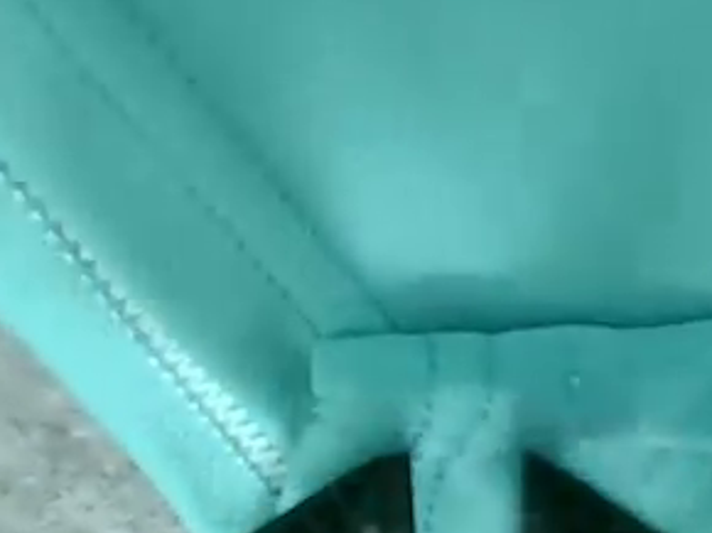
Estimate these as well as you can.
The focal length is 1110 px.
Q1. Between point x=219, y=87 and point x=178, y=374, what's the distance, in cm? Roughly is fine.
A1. Somewhere around 3 centimeters.

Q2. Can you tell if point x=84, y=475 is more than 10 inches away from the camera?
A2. Nope

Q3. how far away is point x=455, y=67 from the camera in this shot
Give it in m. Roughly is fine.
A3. Estimated at 0.11 meters.

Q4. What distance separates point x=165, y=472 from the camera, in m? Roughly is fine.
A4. Approximately 0.13 meters.

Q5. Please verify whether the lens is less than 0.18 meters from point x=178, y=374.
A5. Yep

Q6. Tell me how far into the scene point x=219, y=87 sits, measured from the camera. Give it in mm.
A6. 109 millimeters from the camera.

